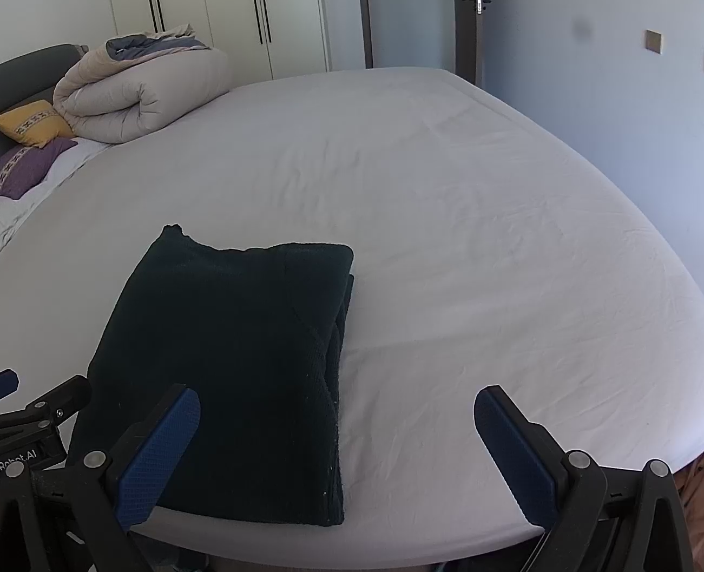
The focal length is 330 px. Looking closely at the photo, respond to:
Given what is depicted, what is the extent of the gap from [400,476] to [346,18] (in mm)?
2932

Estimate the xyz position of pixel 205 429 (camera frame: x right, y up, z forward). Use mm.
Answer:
(-93, -92, 185)

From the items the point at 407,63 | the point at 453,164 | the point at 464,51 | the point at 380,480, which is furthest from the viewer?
the point at 407,63

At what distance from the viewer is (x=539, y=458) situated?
68mm

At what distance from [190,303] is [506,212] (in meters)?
0.38

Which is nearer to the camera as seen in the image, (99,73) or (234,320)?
(234,320)

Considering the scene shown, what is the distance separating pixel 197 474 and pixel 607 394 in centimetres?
31.6

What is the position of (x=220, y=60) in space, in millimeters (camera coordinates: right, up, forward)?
(-575, 1010, 1166)

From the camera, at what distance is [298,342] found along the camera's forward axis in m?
0.22

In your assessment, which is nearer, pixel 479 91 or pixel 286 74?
pixel 479 91

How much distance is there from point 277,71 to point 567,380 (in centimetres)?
247.1

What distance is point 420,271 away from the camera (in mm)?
331

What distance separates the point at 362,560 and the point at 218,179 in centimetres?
58.1

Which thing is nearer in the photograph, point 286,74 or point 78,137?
point 78,137

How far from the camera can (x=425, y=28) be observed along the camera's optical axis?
2845 mm

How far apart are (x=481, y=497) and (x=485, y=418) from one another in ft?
0.41

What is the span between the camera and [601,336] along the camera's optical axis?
0.821 ft

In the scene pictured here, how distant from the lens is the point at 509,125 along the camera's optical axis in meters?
0.63

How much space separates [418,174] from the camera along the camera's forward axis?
0.48 metres

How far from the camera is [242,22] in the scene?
1.69 metres

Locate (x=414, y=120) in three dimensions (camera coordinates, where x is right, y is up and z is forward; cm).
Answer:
(14.4, 37.3, 68.3)

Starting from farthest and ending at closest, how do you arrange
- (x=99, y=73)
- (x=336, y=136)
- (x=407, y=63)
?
(x=407, y=63) → (x=99, y=73) → (x=336, y=136)

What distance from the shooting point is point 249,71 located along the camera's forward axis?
196.0cm
